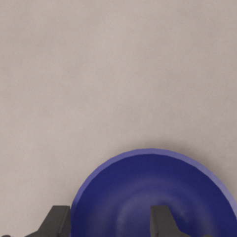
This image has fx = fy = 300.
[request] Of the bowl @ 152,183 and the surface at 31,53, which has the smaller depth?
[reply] The bowl @ 152,183
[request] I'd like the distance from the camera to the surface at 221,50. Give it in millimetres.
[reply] 186 millimetres
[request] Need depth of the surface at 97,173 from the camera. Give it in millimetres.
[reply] 169 millimetres
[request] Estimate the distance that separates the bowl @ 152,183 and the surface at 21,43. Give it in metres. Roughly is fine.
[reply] 0.14 metres
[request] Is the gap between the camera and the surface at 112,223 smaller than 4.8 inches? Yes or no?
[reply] No
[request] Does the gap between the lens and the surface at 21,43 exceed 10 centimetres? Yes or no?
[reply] Yes
